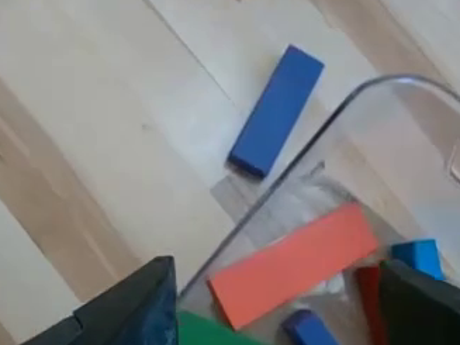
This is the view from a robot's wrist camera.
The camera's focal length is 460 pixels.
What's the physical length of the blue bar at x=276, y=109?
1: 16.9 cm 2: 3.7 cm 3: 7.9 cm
3
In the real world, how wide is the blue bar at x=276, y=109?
2.5 cm.
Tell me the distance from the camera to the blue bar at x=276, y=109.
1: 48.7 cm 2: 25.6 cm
2
